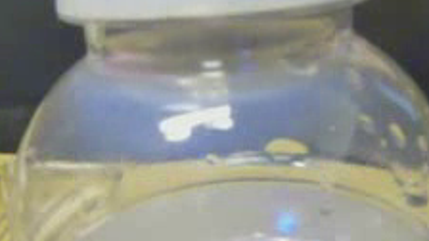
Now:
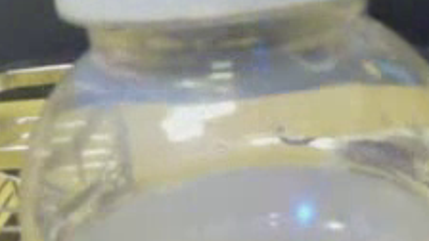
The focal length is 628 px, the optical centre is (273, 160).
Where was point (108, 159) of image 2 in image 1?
moved
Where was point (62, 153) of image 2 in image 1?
moved
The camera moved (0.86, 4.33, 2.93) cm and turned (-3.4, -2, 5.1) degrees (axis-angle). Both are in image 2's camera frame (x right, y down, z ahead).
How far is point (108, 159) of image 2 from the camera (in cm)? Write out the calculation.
In image 1: it moved, so can't triangulate
Depth ≈ 7.5 cm
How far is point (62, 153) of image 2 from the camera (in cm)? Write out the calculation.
In image 1: it moved, so can't triangulate
Depth ≈ 7.8 cm
